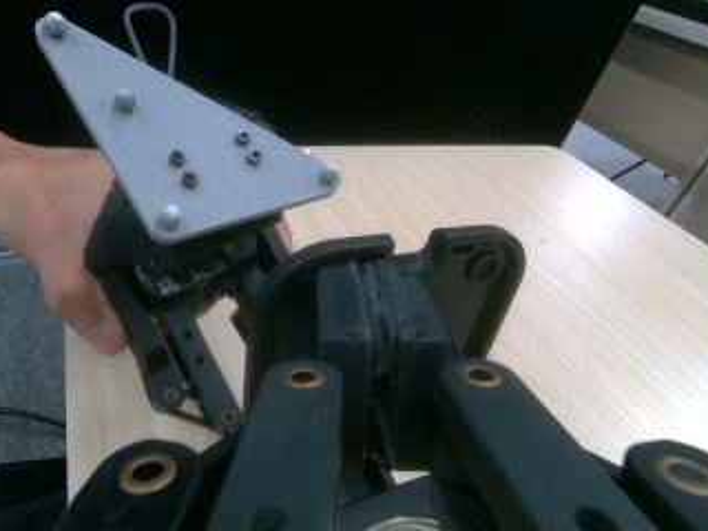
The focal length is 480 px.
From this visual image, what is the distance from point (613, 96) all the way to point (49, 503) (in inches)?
75.61

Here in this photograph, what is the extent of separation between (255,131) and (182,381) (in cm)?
9.3

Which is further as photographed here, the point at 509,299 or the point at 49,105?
the point at 49,105

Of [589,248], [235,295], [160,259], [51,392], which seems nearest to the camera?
[160,259]

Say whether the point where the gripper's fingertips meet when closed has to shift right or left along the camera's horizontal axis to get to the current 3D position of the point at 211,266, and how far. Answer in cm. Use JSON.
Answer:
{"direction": "left", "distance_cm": 5.4}

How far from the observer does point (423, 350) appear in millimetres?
76

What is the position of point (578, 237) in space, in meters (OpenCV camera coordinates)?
(0.208, -0.026, 0.463)

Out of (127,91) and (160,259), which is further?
(160,259)

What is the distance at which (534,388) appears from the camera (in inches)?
12.07

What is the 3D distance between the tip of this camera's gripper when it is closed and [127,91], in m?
0.08

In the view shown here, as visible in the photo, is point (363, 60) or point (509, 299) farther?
point (363, 60)

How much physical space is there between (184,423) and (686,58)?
1.80 meters

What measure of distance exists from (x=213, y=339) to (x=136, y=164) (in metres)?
0.17

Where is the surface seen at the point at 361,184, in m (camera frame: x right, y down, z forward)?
(0.006, -0.075, 0.448)

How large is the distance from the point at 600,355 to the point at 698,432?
2.64 inches

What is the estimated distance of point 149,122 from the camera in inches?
5.10

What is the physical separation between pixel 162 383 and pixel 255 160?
0.09m

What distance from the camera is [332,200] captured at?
41.9 centimetres

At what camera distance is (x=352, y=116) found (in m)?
1.08

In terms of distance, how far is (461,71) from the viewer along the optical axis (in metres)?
1.12

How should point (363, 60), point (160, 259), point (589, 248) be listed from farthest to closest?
point (363, 60)
point (589, 248)
point (160, 259)

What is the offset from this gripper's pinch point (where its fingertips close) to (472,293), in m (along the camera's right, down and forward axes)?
(0.029, -0.002, 0.007)

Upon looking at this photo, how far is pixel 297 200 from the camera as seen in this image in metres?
0.14

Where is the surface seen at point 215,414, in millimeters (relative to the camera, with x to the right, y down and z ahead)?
(-50, 53, 168)

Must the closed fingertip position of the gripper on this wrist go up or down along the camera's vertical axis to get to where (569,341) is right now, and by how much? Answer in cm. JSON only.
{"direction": "down", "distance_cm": 4.5}

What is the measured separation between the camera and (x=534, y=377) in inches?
12.38

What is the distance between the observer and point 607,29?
1159 millimetres
